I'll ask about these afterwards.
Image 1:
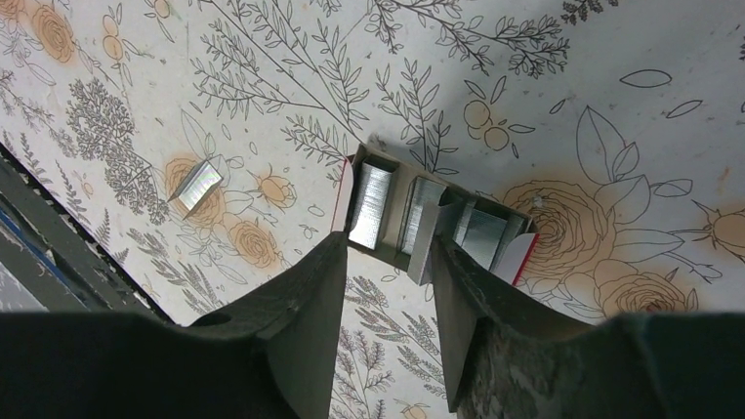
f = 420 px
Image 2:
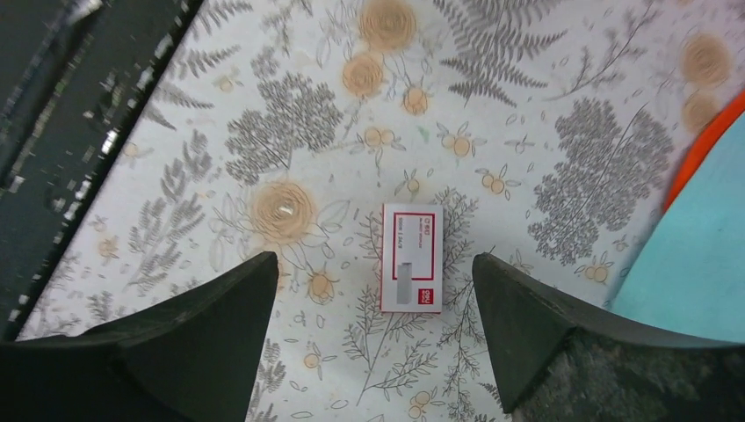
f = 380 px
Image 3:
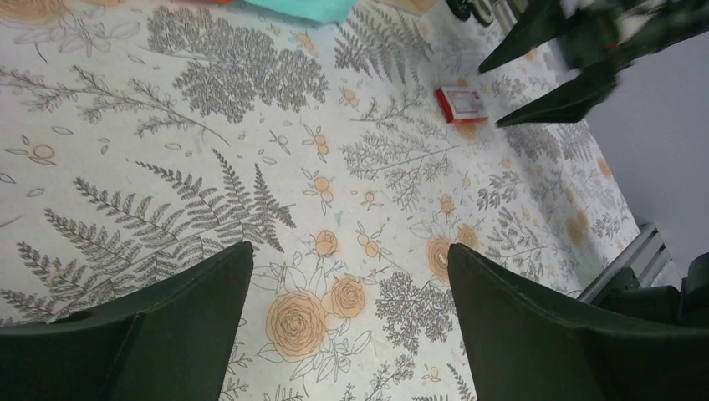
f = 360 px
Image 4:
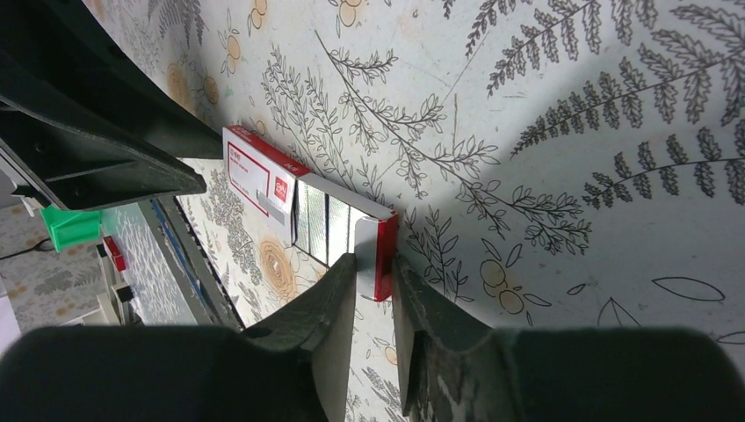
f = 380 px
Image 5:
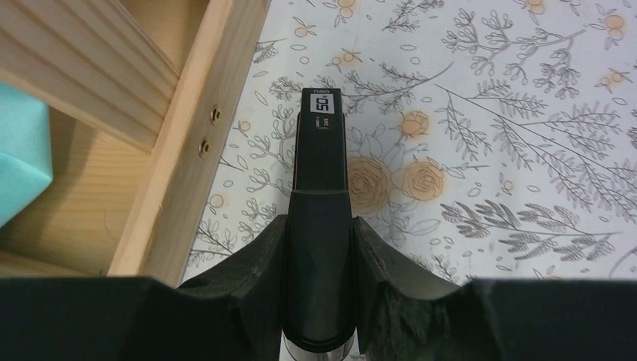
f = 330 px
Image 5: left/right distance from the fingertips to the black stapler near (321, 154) right: 0.1 cm
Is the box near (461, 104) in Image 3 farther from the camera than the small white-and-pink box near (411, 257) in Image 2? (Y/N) Y
